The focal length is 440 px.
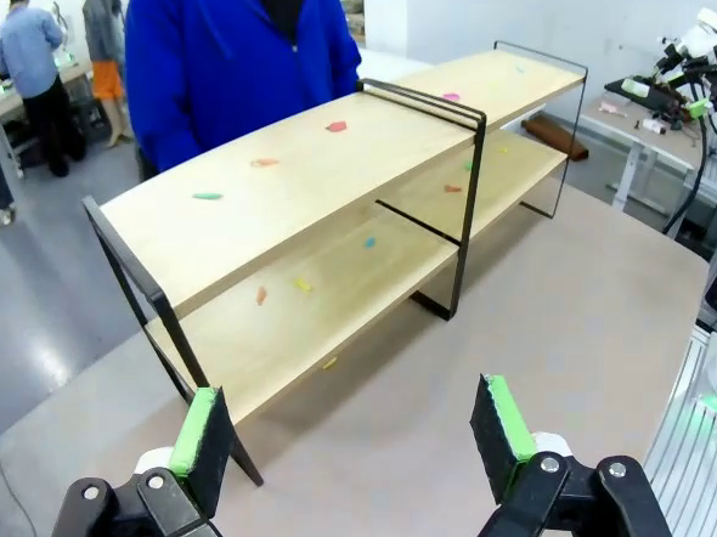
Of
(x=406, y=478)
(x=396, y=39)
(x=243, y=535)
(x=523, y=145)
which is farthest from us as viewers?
(x=396, y=39)

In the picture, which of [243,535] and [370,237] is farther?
[370,237]

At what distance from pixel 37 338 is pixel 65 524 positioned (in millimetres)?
2197

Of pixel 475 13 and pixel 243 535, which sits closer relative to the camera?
pixel 243 535

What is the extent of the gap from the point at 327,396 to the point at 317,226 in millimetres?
329

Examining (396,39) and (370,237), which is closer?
(370,237)

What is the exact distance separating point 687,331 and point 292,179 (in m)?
0.772

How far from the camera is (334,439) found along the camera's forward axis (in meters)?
0.573

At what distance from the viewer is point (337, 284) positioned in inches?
22.45

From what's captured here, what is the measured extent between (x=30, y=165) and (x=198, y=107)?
11.124 feet

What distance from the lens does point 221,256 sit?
0.343 m

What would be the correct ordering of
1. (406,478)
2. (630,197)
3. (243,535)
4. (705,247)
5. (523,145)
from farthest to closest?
(630,197) > (705,247) > (523,145) > (406,478) > (243,535)

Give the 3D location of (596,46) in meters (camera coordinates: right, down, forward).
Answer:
(1.857, -1.744, 2.795)

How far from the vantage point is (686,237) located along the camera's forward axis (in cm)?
177.4

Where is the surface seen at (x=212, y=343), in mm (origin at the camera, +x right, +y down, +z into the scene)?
(-175, 89, 501)

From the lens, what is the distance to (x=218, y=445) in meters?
0.117

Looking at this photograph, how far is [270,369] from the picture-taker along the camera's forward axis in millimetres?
475

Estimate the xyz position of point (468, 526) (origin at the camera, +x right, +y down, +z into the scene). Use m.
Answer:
(0.139, 0.321, 0.473)

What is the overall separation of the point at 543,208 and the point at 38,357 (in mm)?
2064

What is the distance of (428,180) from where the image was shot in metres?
0.747

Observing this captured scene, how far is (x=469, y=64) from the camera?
2.337 feet

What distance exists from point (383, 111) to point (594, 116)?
1.531 meters

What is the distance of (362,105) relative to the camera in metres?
0.562
